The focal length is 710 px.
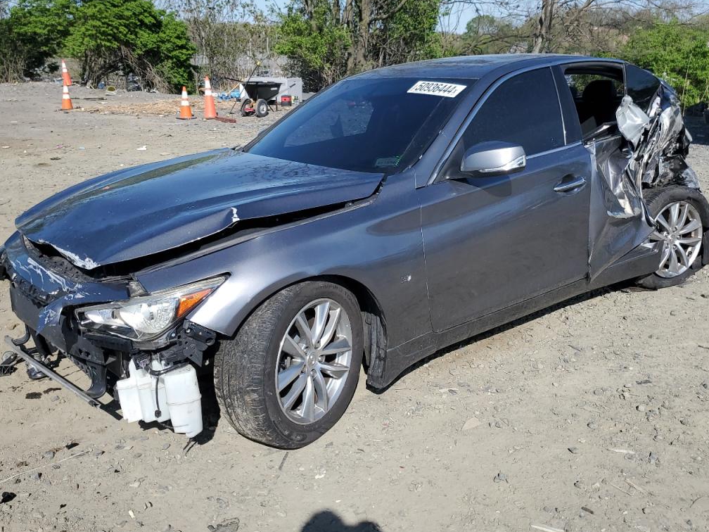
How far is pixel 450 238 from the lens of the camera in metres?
3.61

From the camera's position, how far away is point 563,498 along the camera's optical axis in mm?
2954

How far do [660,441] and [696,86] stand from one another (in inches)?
707

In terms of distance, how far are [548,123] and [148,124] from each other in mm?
12147

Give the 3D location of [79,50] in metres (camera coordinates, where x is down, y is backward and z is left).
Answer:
(-8.32, -26.91, 10.61)

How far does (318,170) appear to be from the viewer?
3748 millimetres

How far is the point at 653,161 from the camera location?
5.04 m

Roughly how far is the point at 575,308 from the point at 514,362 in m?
1.08

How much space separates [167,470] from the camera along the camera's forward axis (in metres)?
3.16

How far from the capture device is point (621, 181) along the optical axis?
4665 millimetres

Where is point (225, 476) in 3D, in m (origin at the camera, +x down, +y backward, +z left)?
(0.93, -3.13, 0.57)

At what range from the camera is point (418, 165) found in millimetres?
3600

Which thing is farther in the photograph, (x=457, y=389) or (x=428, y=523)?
(x=457, y=389)

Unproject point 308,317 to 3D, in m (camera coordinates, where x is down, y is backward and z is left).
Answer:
(0.23, -3.25, 0.21)

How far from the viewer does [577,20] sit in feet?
81.5

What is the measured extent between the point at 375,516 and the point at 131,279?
141 cm

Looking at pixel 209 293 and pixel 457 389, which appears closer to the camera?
pixel 209 293

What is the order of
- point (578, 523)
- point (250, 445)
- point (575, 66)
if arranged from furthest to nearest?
point (575, 66), point (250, 445), point (578, 523)

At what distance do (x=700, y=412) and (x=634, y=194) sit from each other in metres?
1.70

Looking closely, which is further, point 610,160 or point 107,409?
point 610,160

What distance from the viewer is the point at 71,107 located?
57.7 ft

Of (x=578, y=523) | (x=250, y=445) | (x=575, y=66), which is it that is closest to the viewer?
(x=578, y=523)

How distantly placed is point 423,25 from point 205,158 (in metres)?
20.3
